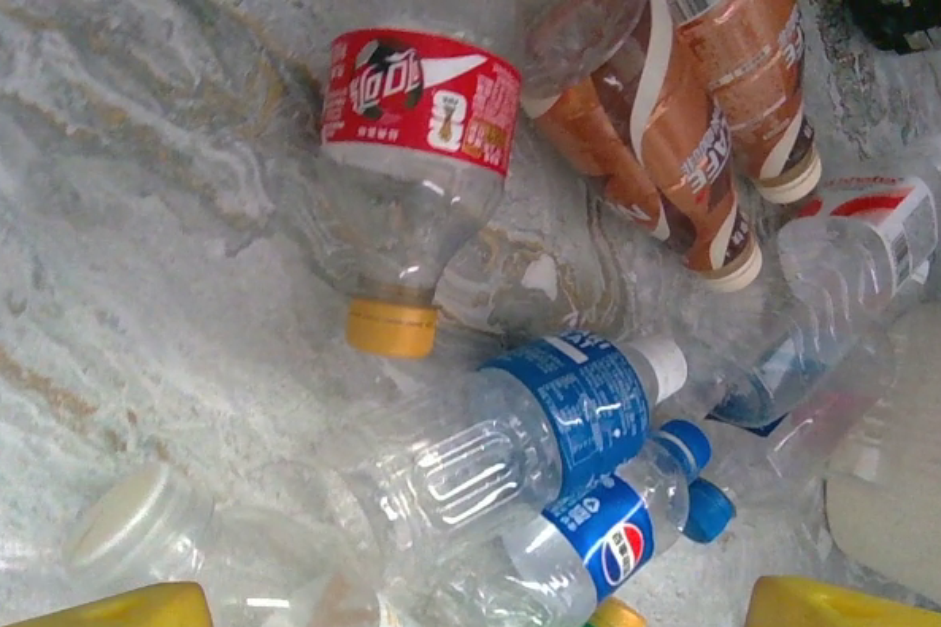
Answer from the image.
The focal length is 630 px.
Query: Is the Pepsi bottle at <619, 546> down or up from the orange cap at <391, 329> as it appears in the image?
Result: down
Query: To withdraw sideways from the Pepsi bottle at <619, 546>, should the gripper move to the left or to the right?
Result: left
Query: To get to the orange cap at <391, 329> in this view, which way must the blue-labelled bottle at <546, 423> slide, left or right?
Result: left
